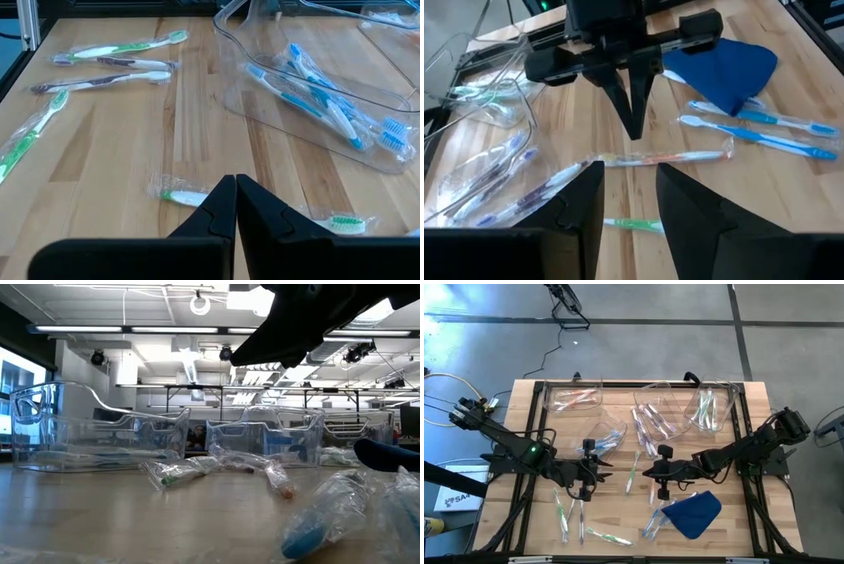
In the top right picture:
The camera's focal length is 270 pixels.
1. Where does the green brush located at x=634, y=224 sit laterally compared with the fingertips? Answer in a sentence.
The lateral move that lines the hand up with the green brush located at x=634, y=224 is 0.024 m right.
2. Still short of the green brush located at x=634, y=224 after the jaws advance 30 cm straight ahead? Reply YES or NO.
NO.
